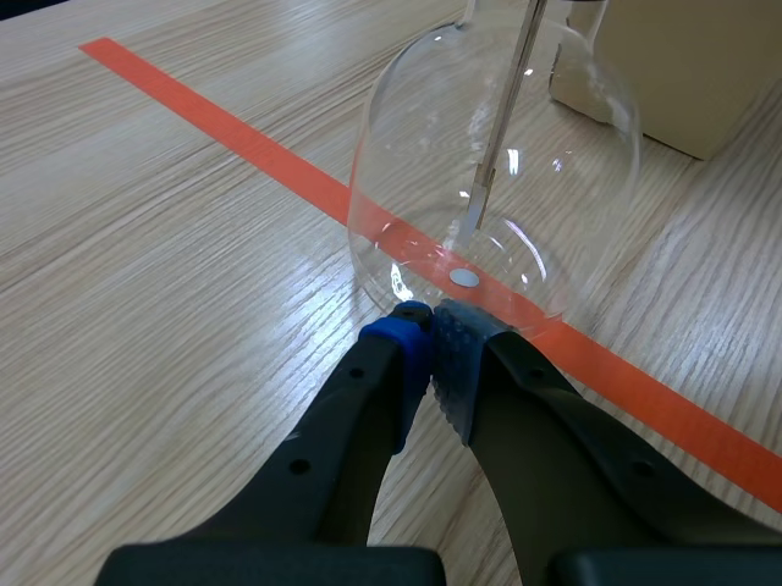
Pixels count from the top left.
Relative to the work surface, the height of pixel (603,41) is 3.6 centimetres.
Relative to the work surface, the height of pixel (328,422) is 8.7 centimetres.
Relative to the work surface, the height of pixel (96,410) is 0.0 centimetres.
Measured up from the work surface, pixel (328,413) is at 8.6 centimetres.
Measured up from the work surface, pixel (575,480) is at 8.8 centimetres.
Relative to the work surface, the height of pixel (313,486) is 9.6 centimetres.
